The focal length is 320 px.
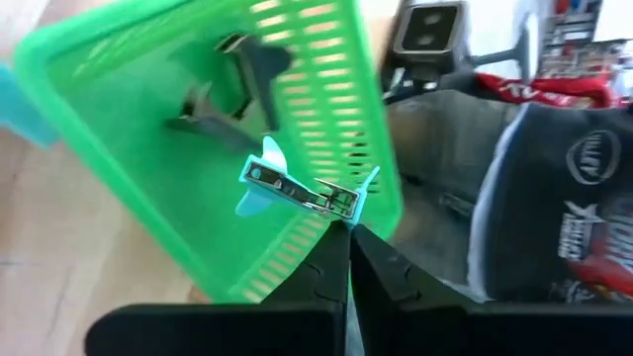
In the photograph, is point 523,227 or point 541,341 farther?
point 523,227

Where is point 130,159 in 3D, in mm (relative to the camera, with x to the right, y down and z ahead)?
(-73, -8, 123)

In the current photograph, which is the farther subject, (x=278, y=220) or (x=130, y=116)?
(x=278, y=220)

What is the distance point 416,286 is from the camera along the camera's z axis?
6.4 centimetres

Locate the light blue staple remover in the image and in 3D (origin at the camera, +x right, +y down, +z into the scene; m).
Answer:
(296,190), at (-0.008, 0.003, 0.112)

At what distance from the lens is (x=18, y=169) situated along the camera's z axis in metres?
0.100

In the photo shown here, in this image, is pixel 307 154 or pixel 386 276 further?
pixel 307 154

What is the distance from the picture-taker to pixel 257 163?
0.108 meters

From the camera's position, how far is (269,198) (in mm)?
117

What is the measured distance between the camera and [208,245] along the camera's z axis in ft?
0.521

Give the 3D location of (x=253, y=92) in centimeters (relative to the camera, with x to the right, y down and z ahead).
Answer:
(-3.1, -4.2, 15.3)

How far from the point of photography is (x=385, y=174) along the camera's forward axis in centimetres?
18.1

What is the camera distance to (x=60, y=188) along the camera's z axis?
110mm

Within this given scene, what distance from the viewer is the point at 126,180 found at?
7.4cm

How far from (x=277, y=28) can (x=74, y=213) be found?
0.372 feet

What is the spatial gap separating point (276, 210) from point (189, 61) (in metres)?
0.092

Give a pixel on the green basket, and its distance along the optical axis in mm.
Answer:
(326, 99), 165 mm

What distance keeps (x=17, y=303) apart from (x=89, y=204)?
3.8 centimetres

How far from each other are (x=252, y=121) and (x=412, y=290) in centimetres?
12.6
